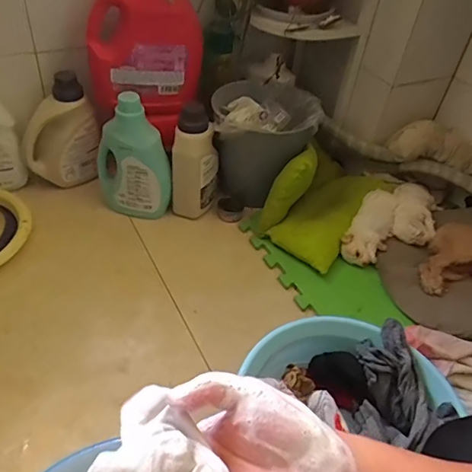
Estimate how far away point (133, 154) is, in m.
0.982
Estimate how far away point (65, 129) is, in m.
1.046
